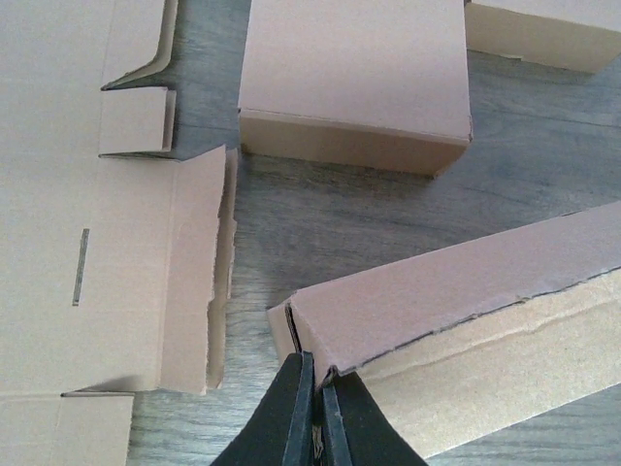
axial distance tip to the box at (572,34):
34.7 centimetres
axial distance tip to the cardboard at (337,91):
23.8 centimetres
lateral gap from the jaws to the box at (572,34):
Right by 25.3 centimetres
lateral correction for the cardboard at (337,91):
Right
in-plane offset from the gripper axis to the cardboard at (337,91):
Right by 1.7 centimetres, up by 5.0 centimetres
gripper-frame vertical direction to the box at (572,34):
Up
